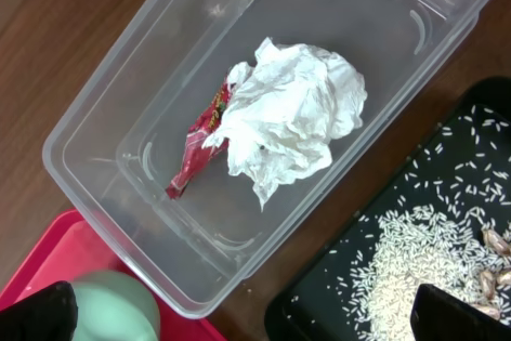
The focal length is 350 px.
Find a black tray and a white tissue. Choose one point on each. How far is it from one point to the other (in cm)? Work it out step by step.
Black tray: pixel (310, 330), depth ~ 31.3 cm
White tissue: pixel (293, 110), depth ~ 29.3 cm
Gap across the image ~ 19.4 cm
Depth gap = 31.3 - 29.3 = 2.0 cm
Distance = sqrt(gap across the image**2 + depth gap**2) = sqrt(19.4**2 + 2.0**2) = 19.5 cm
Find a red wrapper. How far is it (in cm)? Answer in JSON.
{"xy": [199, 155], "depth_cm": 32.8}
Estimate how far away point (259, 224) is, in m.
0.326
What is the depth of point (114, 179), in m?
0.362
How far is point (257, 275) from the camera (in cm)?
33.0
